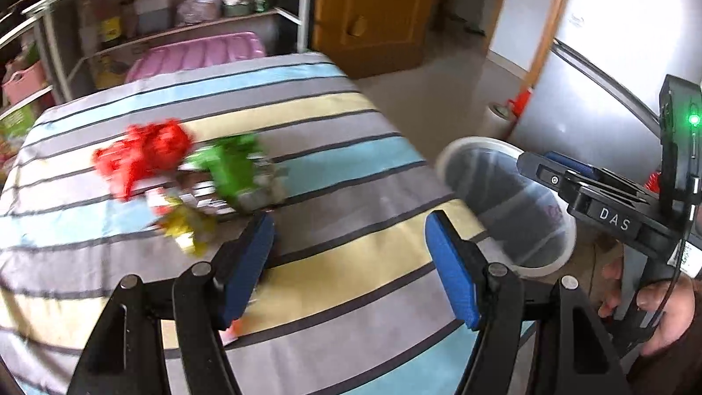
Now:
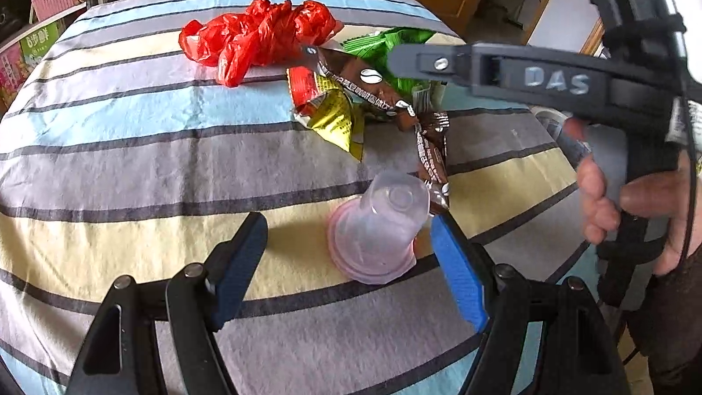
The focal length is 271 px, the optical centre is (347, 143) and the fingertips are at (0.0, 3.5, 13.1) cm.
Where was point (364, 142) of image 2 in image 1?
[209, 241]
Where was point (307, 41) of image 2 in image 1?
[170, 157]
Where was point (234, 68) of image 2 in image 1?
[125, 187]
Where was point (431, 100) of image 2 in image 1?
[268, 194]
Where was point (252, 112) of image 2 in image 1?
[140, 221]
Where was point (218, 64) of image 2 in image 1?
[118, 182]
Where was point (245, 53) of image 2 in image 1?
[130, 175]
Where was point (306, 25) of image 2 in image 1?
[163, 146]
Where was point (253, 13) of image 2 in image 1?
[130, 139]
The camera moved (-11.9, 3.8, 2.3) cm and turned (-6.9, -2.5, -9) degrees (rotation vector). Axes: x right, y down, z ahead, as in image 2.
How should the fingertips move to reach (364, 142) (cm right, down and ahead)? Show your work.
Same point in image 1: (209, 241)
Lens distortion: too large to triangulate
Depth by eye: about 17.2 cm
Right of the camera = (x - centre x) * depth / focal length = (364 - 347) * 17.2 / 271 = 1.1 cm
Down from the camera = (y - centre y) * depth / focal length = (142 - 143) * 17.2 / 271 = -0.1 cm
From the fingertips = (right, down, depth) - fingertips = (1.1, -0.1, 17.2) - (0.0, 3.5, 13.1) = (1.1, -3.6, 4.1) cm
If I closed now, would that point be between the fingertips? no
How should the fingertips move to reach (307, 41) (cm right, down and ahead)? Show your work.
Same point in image 1: (170, 157)
Lens distortion: too large to triangulate
Depth by eye: about 18.5 cm
Right of the camera: about -2.9 cm
Down from the camera: about -7.4 cm
From the fingertips = (right, down, depth) - fingertips = (-2.9, -7.4, 18.5) - (0.0, 3.5, 13.1) = (-2.9, -10.9, 5.4) cm
If I closed now, would that point be between the fingertips? no
